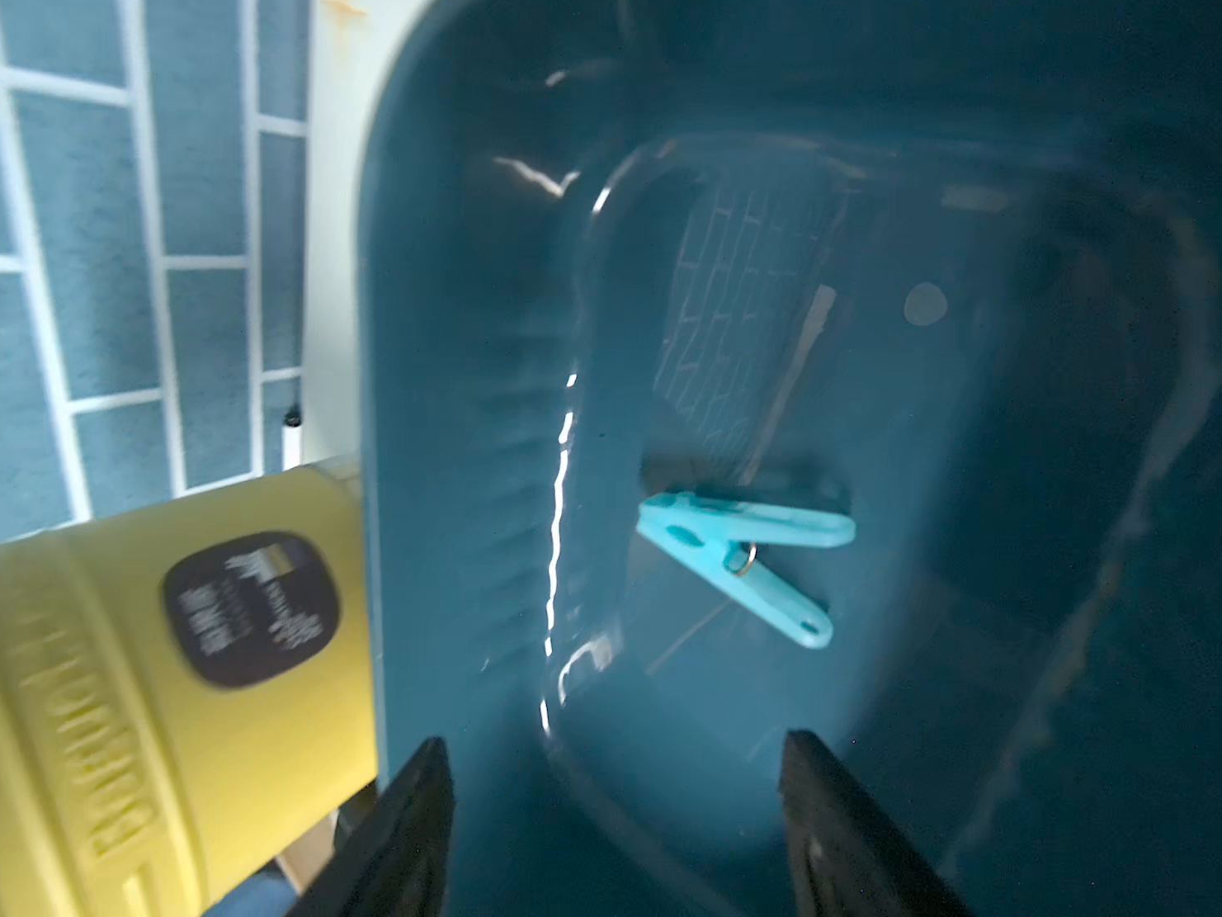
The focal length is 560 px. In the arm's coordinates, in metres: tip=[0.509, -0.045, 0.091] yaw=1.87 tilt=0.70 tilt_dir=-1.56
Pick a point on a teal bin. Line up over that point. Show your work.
Teal bin: pixel (457, 355)
Where the gripper would land: (767, 593)
Error right in the image: about -0.072 m
Error up in the image: about 0.055 m
Image right, in the arm's axes = (cos(yaw), sin(yaw)) = (cos(1.87), sin(1.87)) = (-0.295, 0.956)
Image up, in the arm's axes = (-sin(yaw), cos(yaw)) = (-0.956, -0.295)
Move = error right * image right + error up * image up = -0.072 * (-0.295, 0.956) + 0.055 * (-0.956, -0.295) = (-0.031, -0.085) m
Target = tip + move = (0.509, -0.045) + (-0.031, -0.085) = (0.478, -0.130) m
Distance to move = sqrt((-0.031)^2 + (-0.085)^2) = 0.090 m
Lined up to begin with (within 0.02 m)? 0.090 >= 0.02, so no
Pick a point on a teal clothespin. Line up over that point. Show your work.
Teal clothespin: pixel (744, 557)
Where the gripper would land: (767, 593)
Error right in the image: about -0.007 m
Error up in the image: about 0.006 m
Image right, in the arm's axes = (cos(yaw), sin(yaw)) = (cos(1.87), sin(1.87)) = (-0.295, 0.956)
Image up, in the arm's axes = (-sin(yaw), cos(yaw)) = (-0.956, -0.295)
Move = error right * image right + error up * image up = -0.007 * (-0.295, 0.956) + 0.006 * (-0.956, -0.295) = (-0.004, -0.008) m
Target = tip + move = (0.509, -0.045) + (-0.004, -0.008) = (0.505, -0.053) m
Distance to move = sqrt((-0.004)^2 + (-0.008)^2) = 0.009 m
Lined up to begin with (within 0.02 m)? 0.009 < 0.02, so yes
